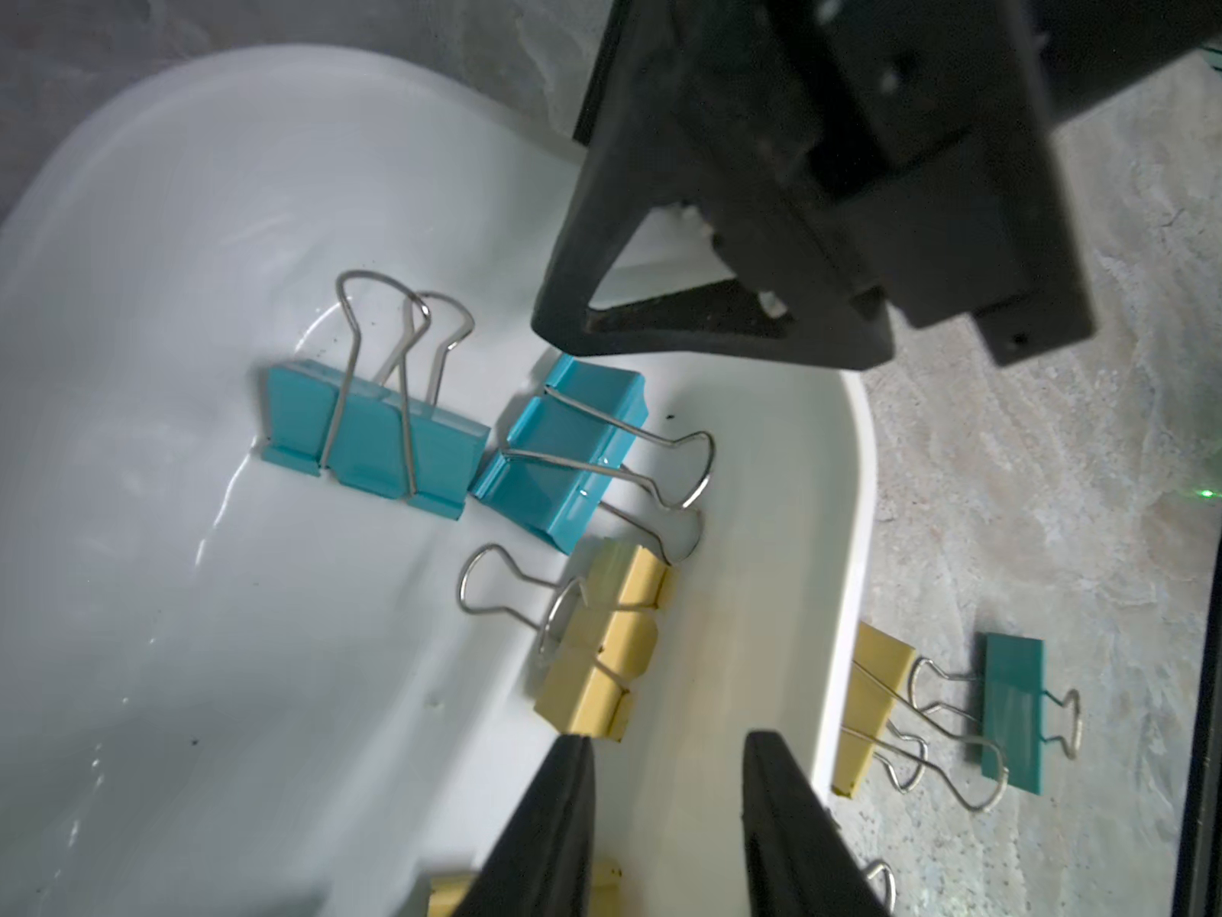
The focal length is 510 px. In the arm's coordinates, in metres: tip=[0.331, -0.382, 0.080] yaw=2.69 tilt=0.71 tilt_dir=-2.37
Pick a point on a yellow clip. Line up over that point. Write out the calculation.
Yellow clip: at (604, 645)
Where the gripper would land: (613, 693)
Offset right in the picture: about -0.003 m
Offset up in the picture: about 0.014 m
Picture right, in the arm's axes = (cos(yaw), sin(yaw)) = (cos(2.69), sin(2.69)) = (-0.900, 0.436)
Picture up, in the arm's axes = (-sin(yaw), cos(yaw)) = (-0.436, -0.900)
Move = offset right * picture right + offset up * picture up = -0.003 * (-0.900, 0.436) + 0.014 * (-0.436, -0.900) = (-0.003, -0.014) m
Target = tip + move = (0.331, -0.382) + (-0.003, -0.014) = (0.328, -0.396) m
Distance to move = sqrt((-0.003)^2 + (-0.014)^2) = 0.014 m
Already lined up (within 0.02 m)? 0.014 < 0.02, so yes
